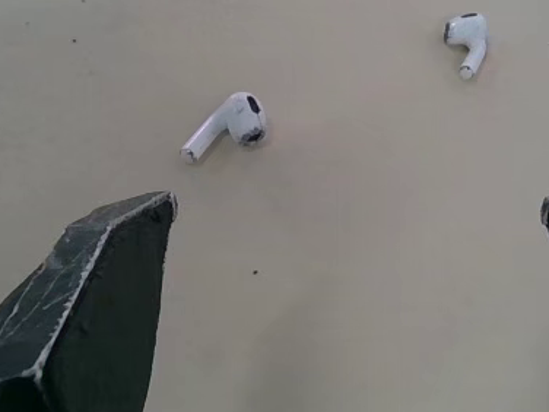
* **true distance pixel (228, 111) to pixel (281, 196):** 0.034 m
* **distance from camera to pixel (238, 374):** 0.138 m
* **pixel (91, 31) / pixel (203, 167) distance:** 0.071 m
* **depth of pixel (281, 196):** 0.172 m
